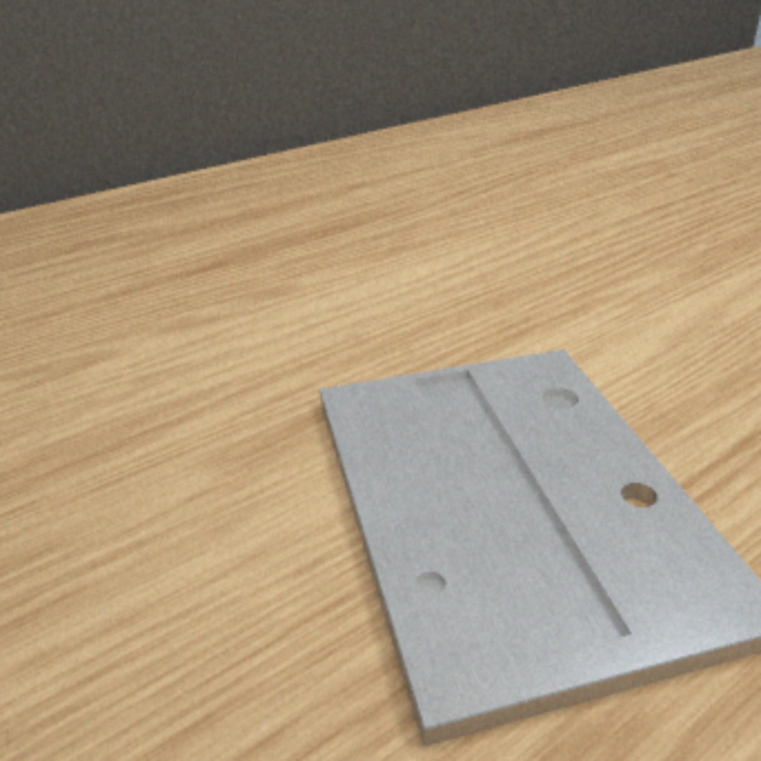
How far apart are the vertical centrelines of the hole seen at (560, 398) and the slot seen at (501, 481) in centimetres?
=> 7.0 cm
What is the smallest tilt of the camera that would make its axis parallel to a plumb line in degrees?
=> 56°
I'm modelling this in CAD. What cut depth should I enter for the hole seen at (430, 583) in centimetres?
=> 0.3 cm
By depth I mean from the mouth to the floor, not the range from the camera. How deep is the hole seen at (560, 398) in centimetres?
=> 0.5 cm
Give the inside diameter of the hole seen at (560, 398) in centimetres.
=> 1.8 cm
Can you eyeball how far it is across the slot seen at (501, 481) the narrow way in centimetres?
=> 3.0 cm
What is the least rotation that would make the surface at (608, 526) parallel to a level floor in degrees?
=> 0°
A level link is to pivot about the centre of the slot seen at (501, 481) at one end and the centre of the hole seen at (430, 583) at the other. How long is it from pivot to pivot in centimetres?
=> 6.3 cm
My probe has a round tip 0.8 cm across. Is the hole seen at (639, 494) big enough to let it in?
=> yep
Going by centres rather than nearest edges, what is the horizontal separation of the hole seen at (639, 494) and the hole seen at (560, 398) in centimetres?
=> 7.3 cm
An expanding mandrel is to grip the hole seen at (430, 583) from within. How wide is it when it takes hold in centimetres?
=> 1.1 cm
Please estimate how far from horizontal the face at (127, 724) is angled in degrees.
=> 0°
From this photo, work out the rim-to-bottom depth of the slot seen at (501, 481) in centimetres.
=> 0.4 cm
